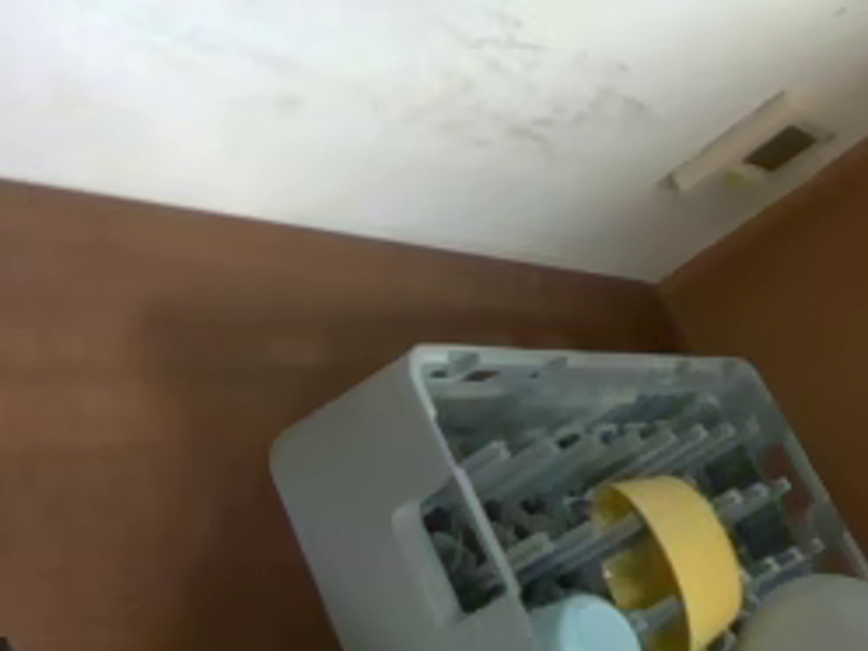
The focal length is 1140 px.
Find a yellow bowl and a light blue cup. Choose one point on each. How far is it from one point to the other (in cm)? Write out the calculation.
Yellow bowl: pixel (684, 568), depth ≈ 65.4 cm
Light blue cup: pixel (582, 631), depth ≈ 54.6 cm
Offset across the image ≈ 5.8 cm
Depth offset = 65.4 - 54.6 = 10.8 cm
Straight-line distance = √(offset across the image² + depth offset²) = √(5.8² + 10.8²) = 12.3 cm
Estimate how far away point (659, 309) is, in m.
1.183
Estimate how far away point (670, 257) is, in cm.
114.6
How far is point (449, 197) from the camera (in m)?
0.811
